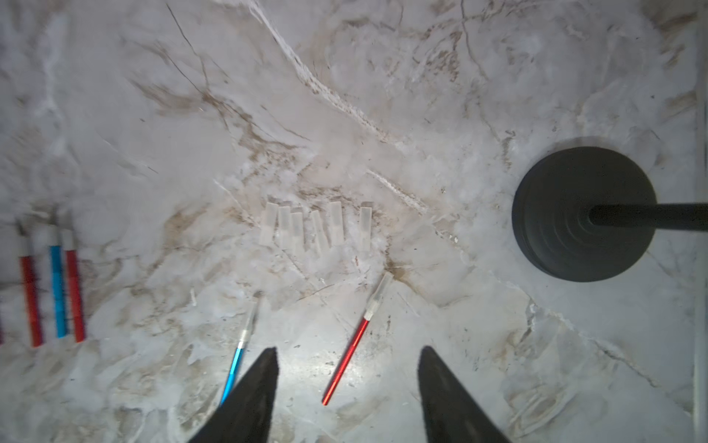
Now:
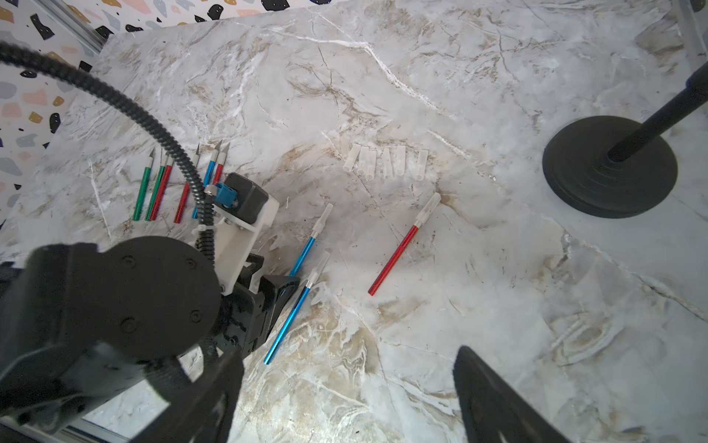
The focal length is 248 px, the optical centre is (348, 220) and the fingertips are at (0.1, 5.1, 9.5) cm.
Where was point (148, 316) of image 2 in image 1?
out of view
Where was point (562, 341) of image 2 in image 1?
[520, 416]
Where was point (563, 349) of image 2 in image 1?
[520, 422]
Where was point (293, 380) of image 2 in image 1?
out of view
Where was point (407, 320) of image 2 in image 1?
[369, 420]
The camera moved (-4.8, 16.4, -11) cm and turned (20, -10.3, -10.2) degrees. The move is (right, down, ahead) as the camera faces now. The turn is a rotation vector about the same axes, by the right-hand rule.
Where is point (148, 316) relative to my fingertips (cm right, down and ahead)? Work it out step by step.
Same point in image 1: out of view, so can't triangulate
Estimated depth ≈ 11.0 cm
Right of the camera ≈ -8.9 cm
Down from the camera ≈ 4.0 cm
From the fingertips = (right, down, depth) - fingertips = (-8.9, 4.0, 11.0) - (0.1, 5.1, 9.5) = (-9.0, -1.1, 1.5) cm
If I closed now, would that point be between the fingertips? no
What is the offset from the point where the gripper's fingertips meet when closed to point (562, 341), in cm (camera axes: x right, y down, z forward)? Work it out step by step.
Same point in image 1: (520, 416)
Lens distortion: small
With the camera's turn undone = (520, 416) rotated by (-20, 10.3, 10.2) degrees = (656, 777)
Disparity in y = 777 - 341 = 436 px
Pixels from centre = 777 - 220 = 557 px
Depth = (focal length * move down - pixels from centre * move ahead) / disparity = (248 * 16.4 - 557 * (-11)) / 436 = (4067.2 - (-6127)) / 436 = 10194.2 / 436 = 23.4 cm
Right of the camera ≈ 20.2 cm
Down from the camera ≈ 10.7 cm
From the fingertips = (right, down, depth) - fingertips = (20.2, 10.7, 23.4) - (0.1, 5.1, 9.5) = (20.1, 5.6, 13.9) cm
If I closed now, would that point be between the fingertips? no
